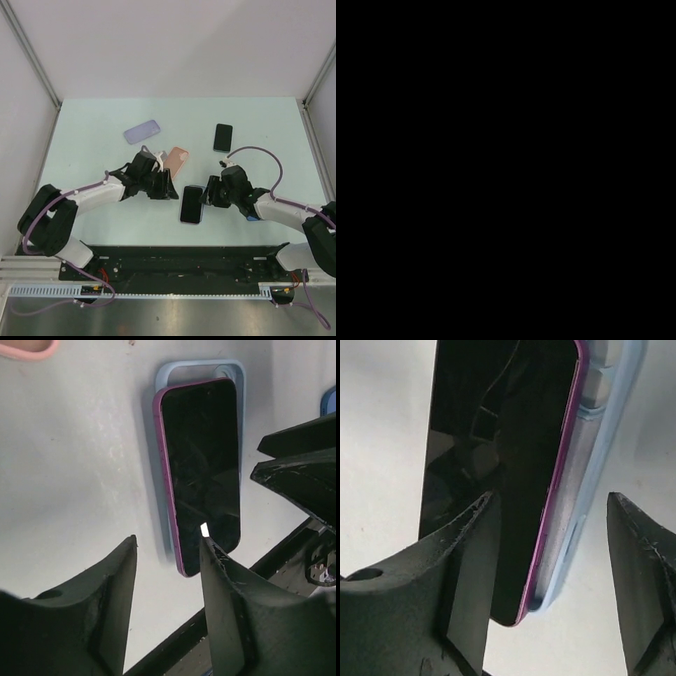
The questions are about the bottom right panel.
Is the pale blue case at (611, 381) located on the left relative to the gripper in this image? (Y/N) N.
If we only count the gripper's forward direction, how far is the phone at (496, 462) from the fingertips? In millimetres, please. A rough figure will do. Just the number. 29
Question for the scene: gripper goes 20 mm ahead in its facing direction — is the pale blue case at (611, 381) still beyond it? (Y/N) Y.
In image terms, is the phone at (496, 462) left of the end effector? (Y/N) Y.
